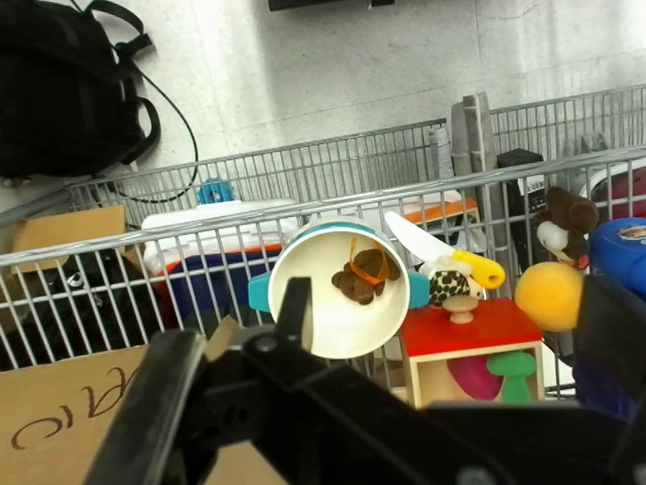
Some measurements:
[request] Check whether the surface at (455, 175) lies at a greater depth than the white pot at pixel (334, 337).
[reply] yes
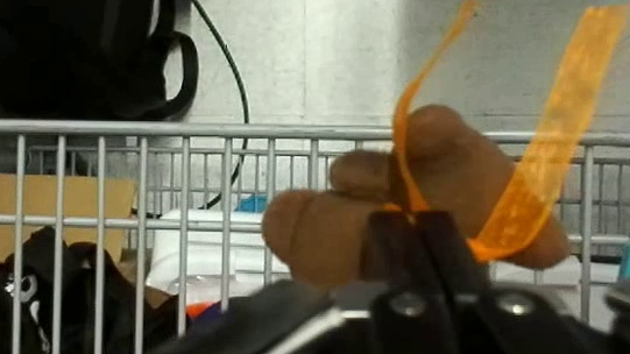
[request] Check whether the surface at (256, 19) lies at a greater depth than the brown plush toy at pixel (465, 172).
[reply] yes
